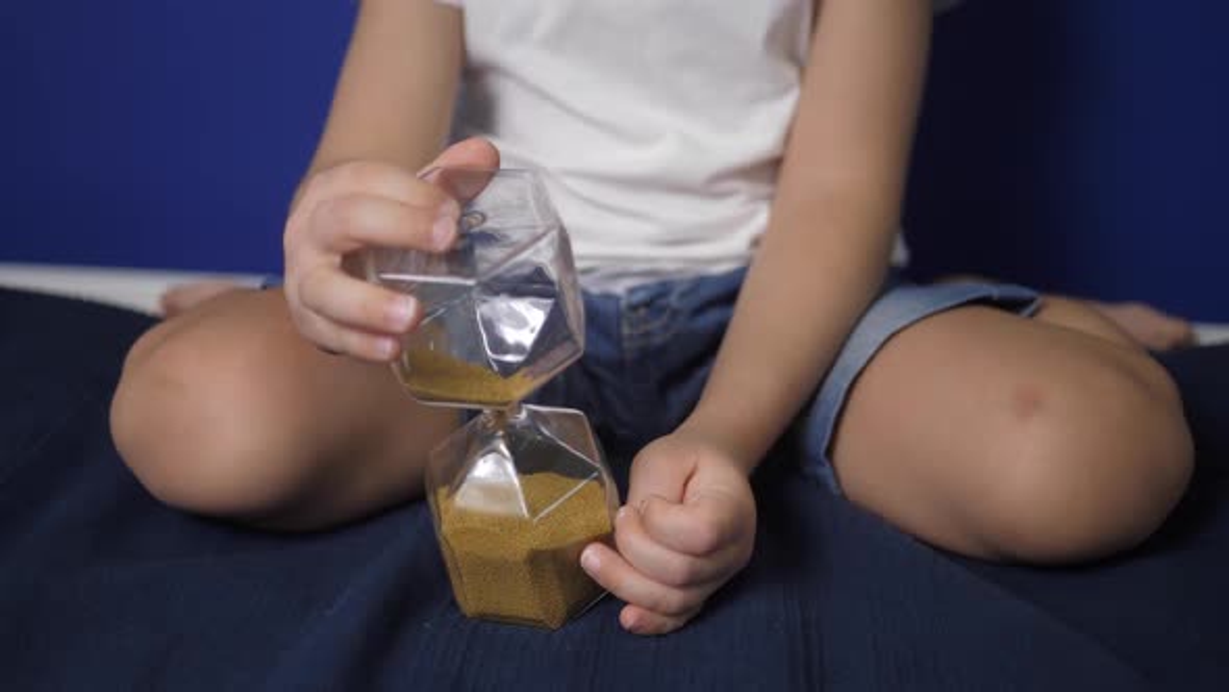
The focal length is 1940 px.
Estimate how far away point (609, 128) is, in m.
0.805
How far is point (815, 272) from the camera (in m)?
0.755
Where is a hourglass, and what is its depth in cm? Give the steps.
Pixel: (490, 369)
Edges: (469, 169), (532, 624)
Size in pixels = √((532 - 469)² + (624 - 169)²) = 459 px
Physical size ≈ 14.5 cm
Distance = focal length × physical size / size in pixels = 1940 × 14.5 / 459 = 61.3 cm
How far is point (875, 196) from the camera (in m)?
0.776
